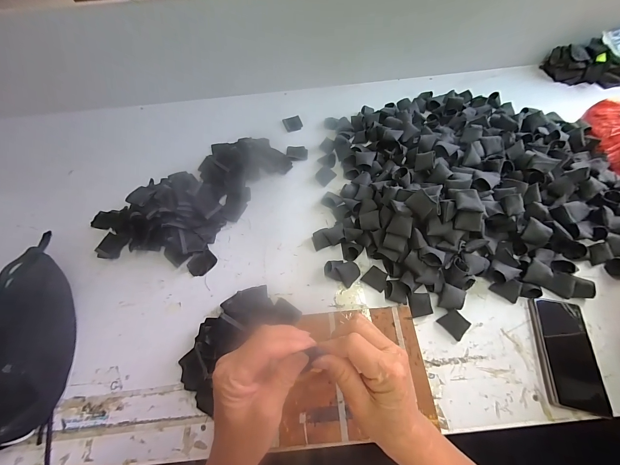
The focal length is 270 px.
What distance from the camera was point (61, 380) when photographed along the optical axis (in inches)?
16.70

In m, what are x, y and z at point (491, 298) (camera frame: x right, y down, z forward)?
(0.321, 0.117, 0.471)

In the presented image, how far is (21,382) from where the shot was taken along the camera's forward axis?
1.238ft

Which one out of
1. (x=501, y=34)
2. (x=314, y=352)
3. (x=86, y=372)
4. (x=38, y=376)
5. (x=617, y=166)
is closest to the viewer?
(x=314, y=352)

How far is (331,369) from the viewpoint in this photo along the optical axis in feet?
0.75

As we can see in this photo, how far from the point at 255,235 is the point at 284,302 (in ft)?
0.55

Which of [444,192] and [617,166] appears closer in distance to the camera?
[444,192]

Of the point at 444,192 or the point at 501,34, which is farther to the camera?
the point at 501,34

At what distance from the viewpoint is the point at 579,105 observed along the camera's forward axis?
0.71 meters

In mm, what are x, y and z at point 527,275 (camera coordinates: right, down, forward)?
(374, 74, 457)

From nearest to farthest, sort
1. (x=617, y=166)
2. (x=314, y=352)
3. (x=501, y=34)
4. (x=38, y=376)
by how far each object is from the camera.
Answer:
1. (x=314, y=352)
2. (x=38, y=376)
3. (x=617, y=166)
4. (x=501, y=34)

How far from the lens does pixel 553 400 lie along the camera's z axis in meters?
0.39

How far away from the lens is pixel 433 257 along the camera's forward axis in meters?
0.44

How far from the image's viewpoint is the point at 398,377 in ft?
0.67

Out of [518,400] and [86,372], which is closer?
[518,400]

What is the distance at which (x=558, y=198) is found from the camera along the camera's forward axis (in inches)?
20.72

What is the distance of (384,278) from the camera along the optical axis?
18.98 inches

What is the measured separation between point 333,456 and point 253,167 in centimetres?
62.7

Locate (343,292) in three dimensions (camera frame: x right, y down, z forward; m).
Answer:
(0.061, 0.110, 0.487)

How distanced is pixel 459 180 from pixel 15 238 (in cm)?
97.1

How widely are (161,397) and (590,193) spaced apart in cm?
85.6

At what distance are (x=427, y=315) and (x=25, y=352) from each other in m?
0.64

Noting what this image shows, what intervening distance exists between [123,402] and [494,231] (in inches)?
27.95
